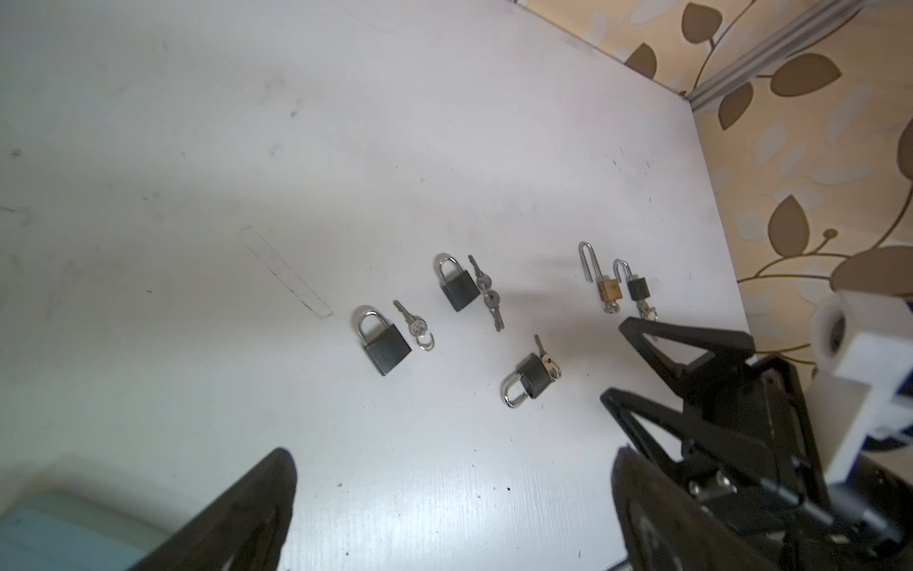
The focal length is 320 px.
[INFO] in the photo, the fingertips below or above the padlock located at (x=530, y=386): Below.
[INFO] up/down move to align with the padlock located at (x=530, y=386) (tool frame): 146 millimetres down.
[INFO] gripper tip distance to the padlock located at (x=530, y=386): 251 millimetres.
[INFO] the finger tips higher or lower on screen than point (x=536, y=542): Higher.
